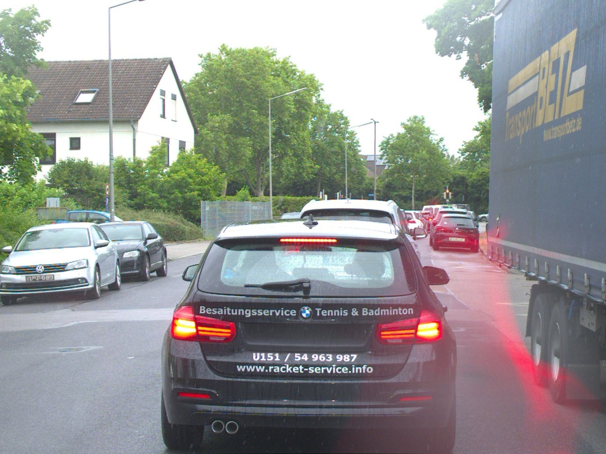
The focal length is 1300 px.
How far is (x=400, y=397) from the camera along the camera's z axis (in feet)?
23.1

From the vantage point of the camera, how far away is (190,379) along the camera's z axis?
704 cm

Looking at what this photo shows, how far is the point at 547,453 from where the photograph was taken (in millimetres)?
8058

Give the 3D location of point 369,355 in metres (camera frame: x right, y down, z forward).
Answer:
(0.36, 0.69, 7.04)

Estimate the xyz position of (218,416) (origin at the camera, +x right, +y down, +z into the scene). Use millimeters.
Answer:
(-456, 1020, 7026)

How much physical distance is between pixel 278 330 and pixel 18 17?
113 ft

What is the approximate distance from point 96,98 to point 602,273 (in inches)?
2574

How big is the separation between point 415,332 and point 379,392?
0.39 m

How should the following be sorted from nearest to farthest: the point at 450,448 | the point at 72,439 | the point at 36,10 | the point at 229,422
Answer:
the point at 229,422 < the point at 450,448 < the point at 72,439 < the point at 36,10

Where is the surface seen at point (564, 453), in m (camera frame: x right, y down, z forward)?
(1.65, 1.42, 8.16)

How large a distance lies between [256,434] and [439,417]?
0.99 meters

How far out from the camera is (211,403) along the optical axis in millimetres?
7035

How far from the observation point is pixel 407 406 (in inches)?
273

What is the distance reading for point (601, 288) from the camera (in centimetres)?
825

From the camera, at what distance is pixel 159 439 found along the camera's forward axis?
8521mm

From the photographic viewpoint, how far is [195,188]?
64997 mm

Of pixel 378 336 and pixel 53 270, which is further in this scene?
pixel 53 270

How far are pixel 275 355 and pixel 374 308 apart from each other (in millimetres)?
606

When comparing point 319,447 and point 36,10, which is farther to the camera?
point 36,10

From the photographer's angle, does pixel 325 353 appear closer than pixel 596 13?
Yes

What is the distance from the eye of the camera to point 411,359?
706 cm

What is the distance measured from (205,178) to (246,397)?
5854 centimetres

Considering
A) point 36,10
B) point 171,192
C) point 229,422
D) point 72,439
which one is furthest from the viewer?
point 171,192
